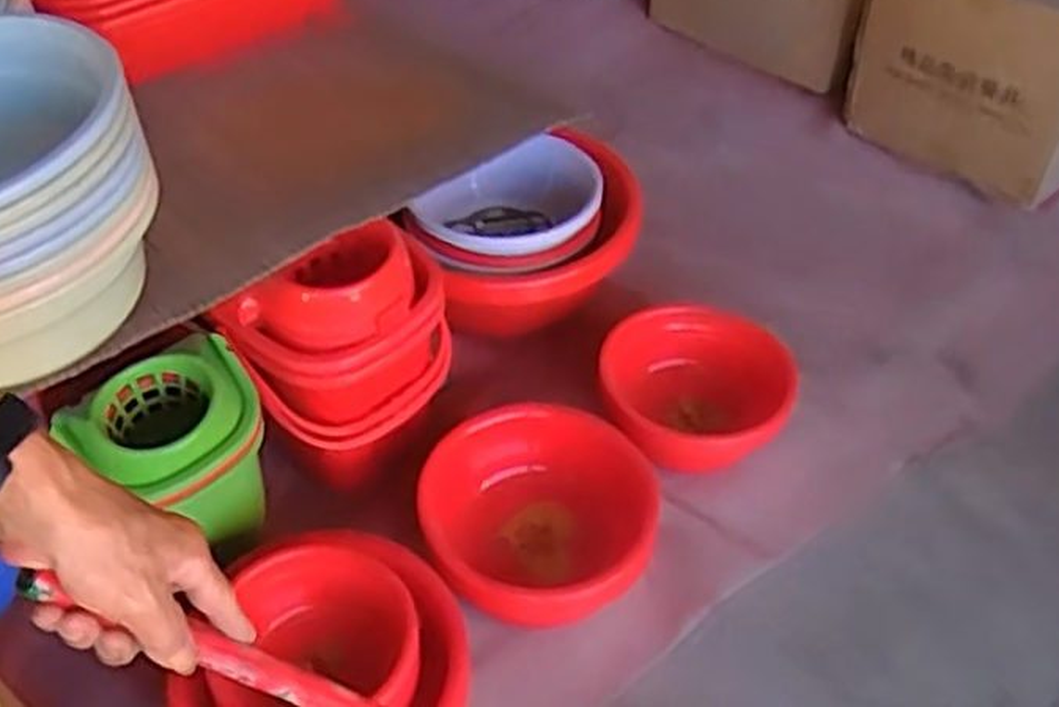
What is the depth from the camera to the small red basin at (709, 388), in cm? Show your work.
Opposite edges: (598, 383), (798, 383)
Real size parallel to the image plane: about 31.3 cm
Size in the image = 798 - 598 = 200 px
Focal length: about 1020 px
Distance = focal length * real size / size in the image = 1020 * 31.3 / 200 = 159.6 cm
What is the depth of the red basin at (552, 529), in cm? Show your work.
Opposite edges: (416, 514), (660, 514)
Real size parallel to the image plane: about 34.3 cm
Size in the image = 660 - 416 = 244 px
Distance = focal length * real size / size in the image = 1020 * 34.3 / 244 = 143.4 cm
